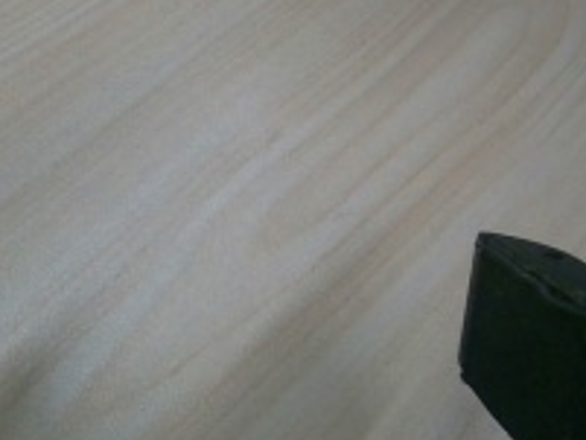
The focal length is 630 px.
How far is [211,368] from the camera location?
0.369ft

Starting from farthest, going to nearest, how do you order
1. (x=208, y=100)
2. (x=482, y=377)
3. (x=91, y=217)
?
1. (x=208, y=100)
2. (x=91, y=217)
3. (x=482, y=377)

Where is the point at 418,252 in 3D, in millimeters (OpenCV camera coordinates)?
(24, 6, 135)

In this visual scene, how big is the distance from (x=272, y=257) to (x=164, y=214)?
0.076 feet

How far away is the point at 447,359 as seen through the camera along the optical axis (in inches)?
4.93

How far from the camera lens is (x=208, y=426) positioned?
0.11 meters

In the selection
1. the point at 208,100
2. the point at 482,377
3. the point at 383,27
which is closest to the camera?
the point at 482,377

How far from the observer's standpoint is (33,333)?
0.350 ft

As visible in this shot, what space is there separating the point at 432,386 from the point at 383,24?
0.09 meters

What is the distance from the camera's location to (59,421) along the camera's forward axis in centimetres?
10.1

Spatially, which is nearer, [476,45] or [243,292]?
[243,292]

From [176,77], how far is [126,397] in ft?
0.24

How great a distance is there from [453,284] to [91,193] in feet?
0.24

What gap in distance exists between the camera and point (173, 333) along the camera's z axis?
11.3 centimetres

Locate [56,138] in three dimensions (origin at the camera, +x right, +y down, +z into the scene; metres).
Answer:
(-0.050, -0.017, 0.127)

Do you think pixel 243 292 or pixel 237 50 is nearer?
pixel 243 292

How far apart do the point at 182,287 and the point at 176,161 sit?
0.03m

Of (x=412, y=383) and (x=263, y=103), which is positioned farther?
(x=263, y=103)

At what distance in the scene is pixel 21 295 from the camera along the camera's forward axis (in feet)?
0.36

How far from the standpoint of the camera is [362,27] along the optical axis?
0.533 feet

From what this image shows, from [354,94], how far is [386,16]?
0.03 m

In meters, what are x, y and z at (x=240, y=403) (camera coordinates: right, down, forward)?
(-0.009, 0.032, 0.111)

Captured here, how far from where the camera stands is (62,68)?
13.6cm
